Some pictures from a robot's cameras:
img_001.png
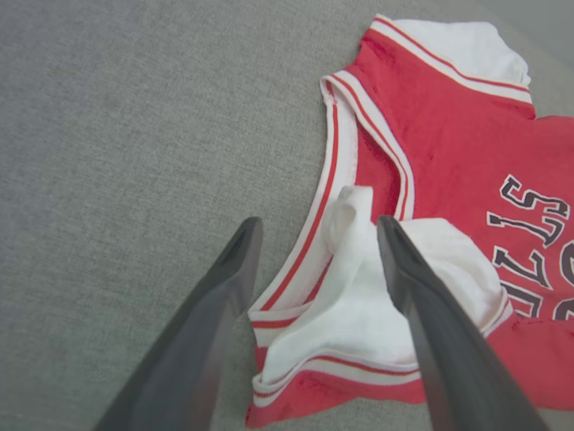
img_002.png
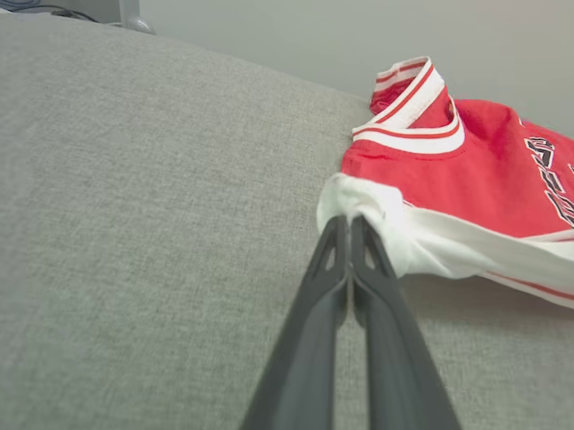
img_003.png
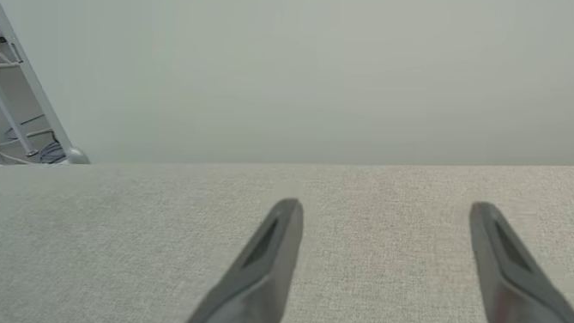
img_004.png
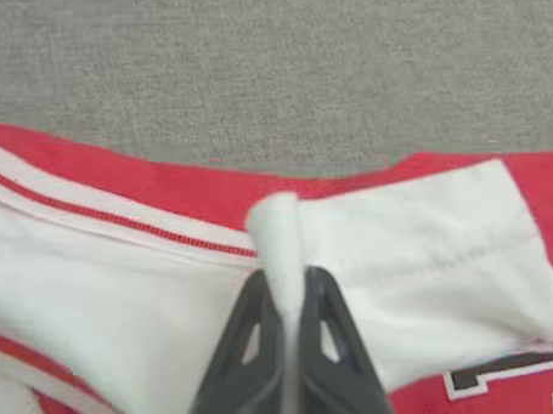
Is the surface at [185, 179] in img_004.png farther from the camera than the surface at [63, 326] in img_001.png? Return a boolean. true
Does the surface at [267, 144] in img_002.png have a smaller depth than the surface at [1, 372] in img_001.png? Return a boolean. false
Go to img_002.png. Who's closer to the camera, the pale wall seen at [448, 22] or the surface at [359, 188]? surface at [359, 188]
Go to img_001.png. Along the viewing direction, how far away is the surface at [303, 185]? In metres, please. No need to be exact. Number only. 0.17
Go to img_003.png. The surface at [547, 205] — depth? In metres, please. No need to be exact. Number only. 0.35
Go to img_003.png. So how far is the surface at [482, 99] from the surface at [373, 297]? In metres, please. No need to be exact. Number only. 0.41
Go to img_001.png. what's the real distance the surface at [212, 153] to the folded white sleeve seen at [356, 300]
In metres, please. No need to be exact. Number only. 0.11
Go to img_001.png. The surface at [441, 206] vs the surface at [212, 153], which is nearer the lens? surface at [212, 153]
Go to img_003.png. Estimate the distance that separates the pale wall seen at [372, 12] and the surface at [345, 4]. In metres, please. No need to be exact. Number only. 0.04
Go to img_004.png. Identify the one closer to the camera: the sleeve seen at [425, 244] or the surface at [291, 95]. sleeve seen at [425, 244]
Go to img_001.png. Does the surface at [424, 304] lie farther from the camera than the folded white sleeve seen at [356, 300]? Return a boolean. false
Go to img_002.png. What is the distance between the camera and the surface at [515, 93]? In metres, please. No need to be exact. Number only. 0.47
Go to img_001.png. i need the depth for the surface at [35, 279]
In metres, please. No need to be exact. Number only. 0.13
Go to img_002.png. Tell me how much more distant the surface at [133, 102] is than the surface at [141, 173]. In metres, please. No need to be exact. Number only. 0.04
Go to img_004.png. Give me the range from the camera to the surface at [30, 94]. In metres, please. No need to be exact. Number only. 0.18
